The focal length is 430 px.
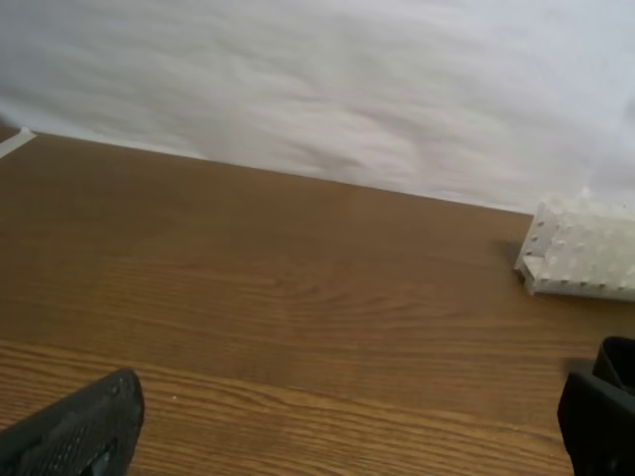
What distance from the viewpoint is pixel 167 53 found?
0.588m

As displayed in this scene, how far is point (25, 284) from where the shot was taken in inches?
15.04

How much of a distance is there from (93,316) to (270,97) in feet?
1.207

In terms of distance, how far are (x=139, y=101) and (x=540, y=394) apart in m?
0.615

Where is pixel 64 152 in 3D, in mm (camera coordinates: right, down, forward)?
(-357, -121, 631)

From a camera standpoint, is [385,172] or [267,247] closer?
[267,247]

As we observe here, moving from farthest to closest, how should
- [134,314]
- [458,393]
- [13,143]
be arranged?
[13,143] > [134,314] > [458,393]

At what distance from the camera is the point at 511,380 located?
333 millimetres

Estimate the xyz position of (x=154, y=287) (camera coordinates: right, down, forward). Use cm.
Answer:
(-14.5, 4.4, 39.4)

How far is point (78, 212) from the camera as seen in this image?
0.493 m

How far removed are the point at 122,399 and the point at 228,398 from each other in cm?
22.0

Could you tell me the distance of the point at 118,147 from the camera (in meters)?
0.665

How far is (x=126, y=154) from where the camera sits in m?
0.648

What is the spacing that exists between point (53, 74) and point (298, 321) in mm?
542

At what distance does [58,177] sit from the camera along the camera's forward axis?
1.834ft

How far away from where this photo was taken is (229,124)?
0.623 m

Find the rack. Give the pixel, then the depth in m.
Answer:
(615, 249), 0.419 m

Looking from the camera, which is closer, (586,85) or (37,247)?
(37,247)
